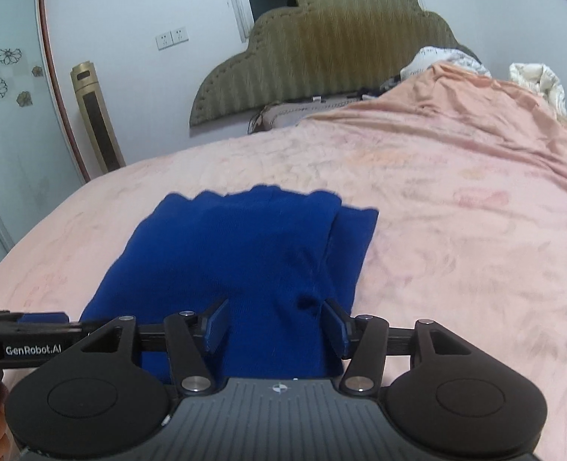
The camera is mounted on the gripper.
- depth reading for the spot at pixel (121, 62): 111.8 centimeters
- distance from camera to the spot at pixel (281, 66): 129.7 centimeters
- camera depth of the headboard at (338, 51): 130.4 centimeters
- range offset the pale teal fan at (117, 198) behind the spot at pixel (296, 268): not visible
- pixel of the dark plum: dark plum not found
